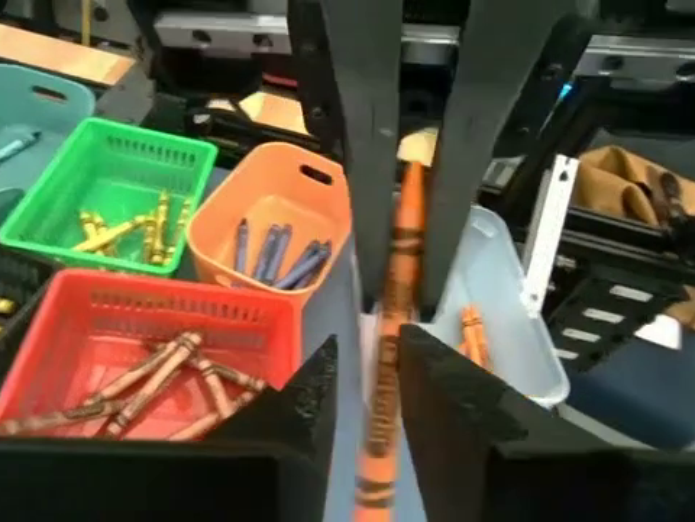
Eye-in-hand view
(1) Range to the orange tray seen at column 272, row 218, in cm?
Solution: That's 42.7 cm.
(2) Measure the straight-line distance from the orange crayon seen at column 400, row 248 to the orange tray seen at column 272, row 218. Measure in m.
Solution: About 0.325 m, straight-line.
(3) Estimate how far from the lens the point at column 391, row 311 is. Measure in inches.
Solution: Looks like 4.5 in.
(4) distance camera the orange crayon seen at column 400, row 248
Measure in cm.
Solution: I'd estimate 11.4 cm.
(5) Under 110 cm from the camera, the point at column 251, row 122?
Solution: Yes.
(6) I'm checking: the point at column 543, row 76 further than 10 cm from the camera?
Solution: Yes.
